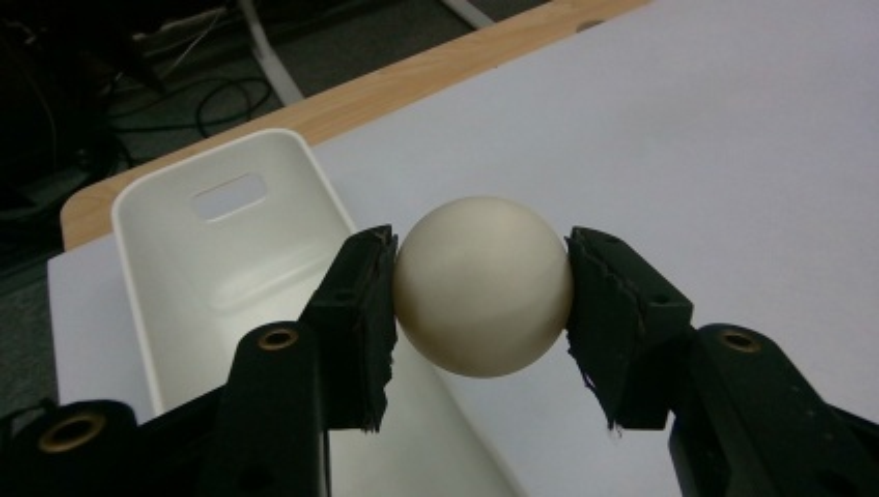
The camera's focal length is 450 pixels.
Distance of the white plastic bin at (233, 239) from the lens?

27.8 cm

